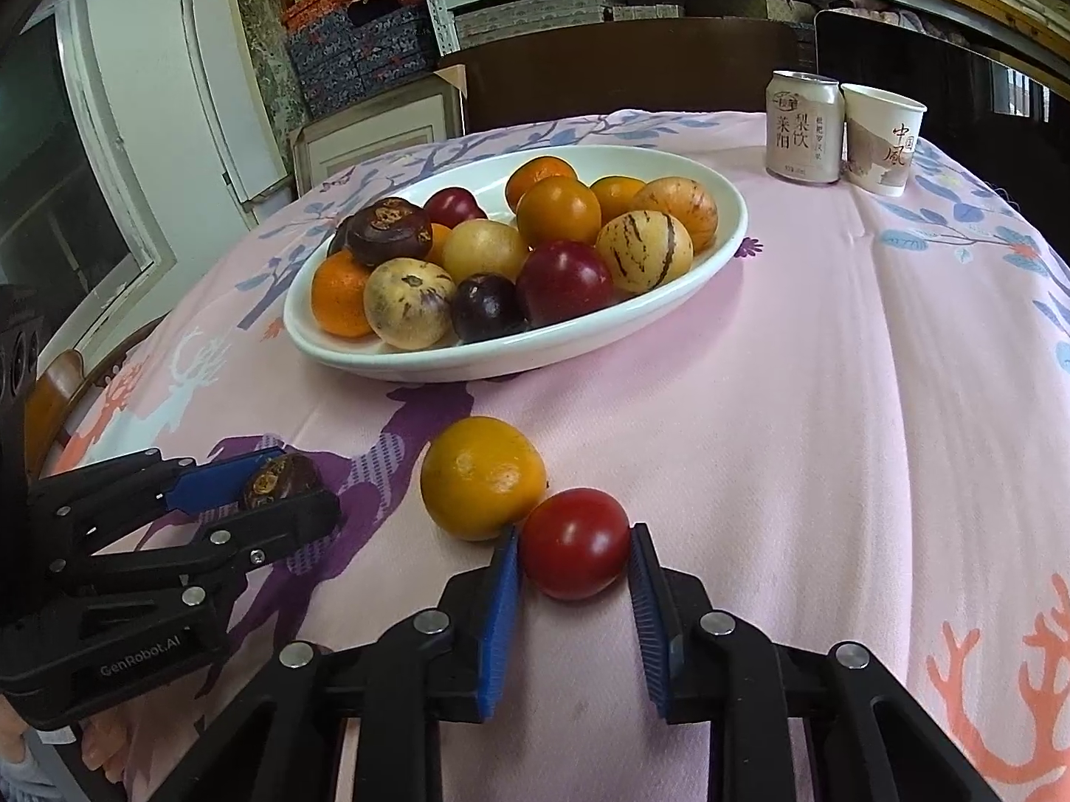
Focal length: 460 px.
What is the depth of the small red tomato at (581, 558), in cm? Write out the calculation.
Physical size ≈ 2.9 cm
Edge pixels: (559, 492), (594, 596)
Apparent size = √((594 - 559)² + (596 - 492)²) = 110 px
Depth = focal length · physical size / apparent size = 460 · 2.9 / 110 = 12.1 cm
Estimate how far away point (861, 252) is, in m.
0.214
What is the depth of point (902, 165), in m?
0.243
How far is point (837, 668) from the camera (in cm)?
6.1
